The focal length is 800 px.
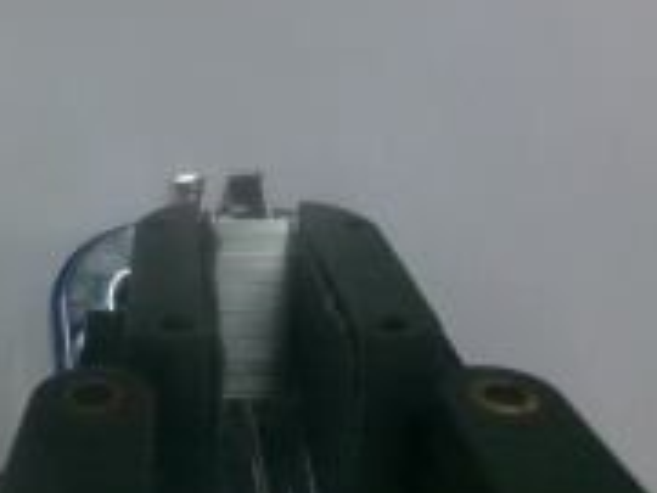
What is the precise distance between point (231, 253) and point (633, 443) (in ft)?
0.32

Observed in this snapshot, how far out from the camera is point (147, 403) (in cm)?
6.7

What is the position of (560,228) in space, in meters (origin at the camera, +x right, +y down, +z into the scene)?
(0.047, -0.004, 0.177)

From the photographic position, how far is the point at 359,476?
0.256ft

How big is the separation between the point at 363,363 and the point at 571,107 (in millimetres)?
131

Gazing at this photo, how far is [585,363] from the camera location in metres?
0.17

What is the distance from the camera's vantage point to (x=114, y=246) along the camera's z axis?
0.12 metres

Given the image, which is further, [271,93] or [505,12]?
[505,12]

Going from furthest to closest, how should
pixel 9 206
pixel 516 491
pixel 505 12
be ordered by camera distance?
pixel 505 12, pixel 9 206, pixel 516 491

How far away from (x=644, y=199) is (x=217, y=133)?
0.09 m

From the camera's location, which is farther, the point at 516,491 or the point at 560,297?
the point at 560,297

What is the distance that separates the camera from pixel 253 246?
0.332 feet

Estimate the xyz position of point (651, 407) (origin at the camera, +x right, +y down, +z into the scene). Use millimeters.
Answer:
(60, 30, 166)

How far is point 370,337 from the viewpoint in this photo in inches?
3.02

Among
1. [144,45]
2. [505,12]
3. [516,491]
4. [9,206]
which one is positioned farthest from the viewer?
[505,12]

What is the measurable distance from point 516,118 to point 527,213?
2.3cm

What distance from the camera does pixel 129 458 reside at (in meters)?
0.06

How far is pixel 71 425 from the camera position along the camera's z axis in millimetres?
64

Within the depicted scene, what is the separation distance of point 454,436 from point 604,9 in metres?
0.16

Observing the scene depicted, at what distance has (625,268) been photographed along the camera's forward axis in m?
0.18

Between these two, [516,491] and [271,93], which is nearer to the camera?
[516,491]

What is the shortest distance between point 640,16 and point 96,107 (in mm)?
131

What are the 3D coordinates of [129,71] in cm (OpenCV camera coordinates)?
(-4.4, -3.9, 17.0)
